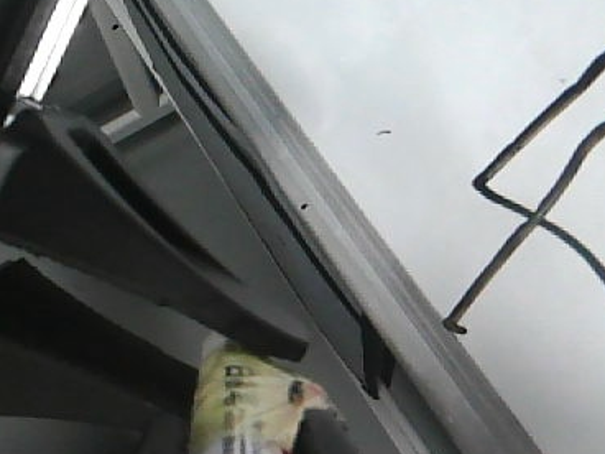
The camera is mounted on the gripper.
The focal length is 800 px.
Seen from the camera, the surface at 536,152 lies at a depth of 22 centimetres.
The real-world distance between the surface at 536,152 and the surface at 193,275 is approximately 11 centimetres.
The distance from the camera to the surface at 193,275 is 16 centimetres.
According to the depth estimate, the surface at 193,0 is 31 centimetres from the camera.
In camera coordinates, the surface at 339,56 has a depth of 27 centimetres.
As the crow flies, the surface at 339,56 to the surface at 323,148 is 3 centimetres.
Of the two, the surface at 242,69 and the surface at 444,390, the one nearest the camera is the surface at 444,390.
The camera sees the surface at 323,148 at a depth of 27 centimetres.
